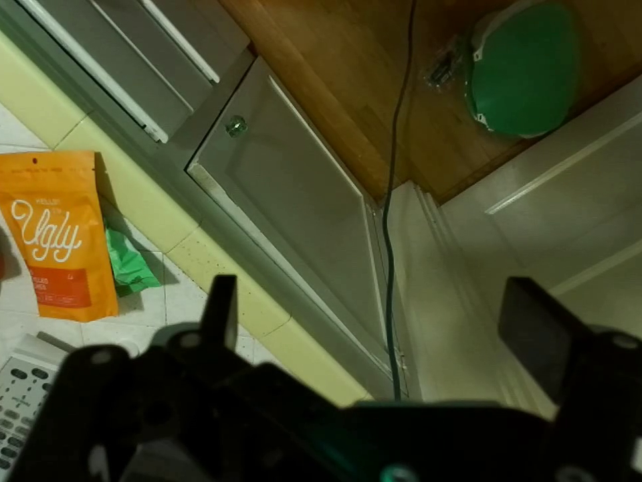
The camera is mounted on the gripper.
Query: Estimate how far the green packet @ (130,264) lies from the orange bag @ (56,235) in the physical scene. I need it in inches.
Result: 3.1
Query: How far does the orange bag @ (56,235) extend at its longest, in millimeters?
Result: 177
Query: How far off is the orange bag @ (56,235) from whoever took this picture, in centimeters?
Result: 50.0
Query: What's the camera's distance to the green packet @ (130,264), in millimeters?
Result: 506
